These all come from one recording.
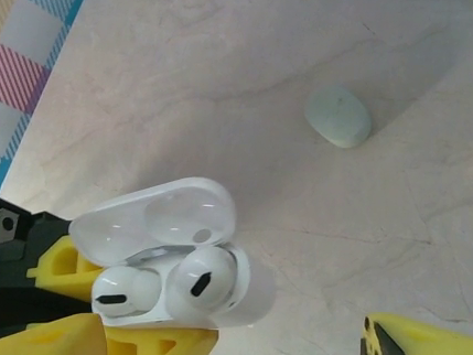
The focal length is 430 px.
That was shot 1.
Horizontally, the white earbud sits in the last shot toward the left.
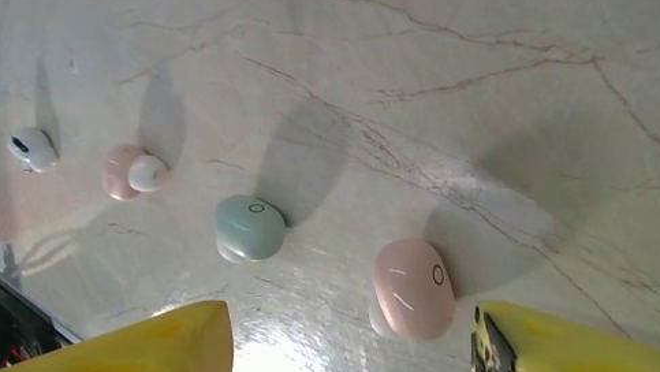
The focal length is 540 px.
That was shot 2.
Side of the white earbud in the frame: left.
